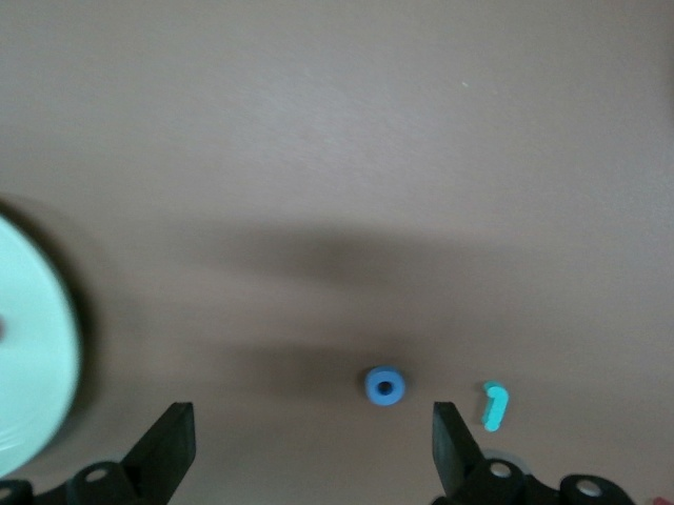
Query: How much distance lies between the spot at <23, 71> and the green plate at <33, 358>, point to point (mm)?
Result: 176
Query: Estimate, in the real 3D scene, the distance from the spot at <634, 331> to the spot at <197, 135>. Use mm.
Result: 311
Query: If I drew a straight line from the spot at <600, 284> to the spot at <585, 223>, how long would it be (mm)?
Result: 43
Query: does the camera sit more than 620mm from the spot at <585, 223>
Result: no
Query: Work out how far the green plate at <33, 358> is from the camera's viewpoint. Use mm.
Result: 259
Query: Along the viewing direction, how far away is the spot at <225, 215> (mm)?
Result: 255
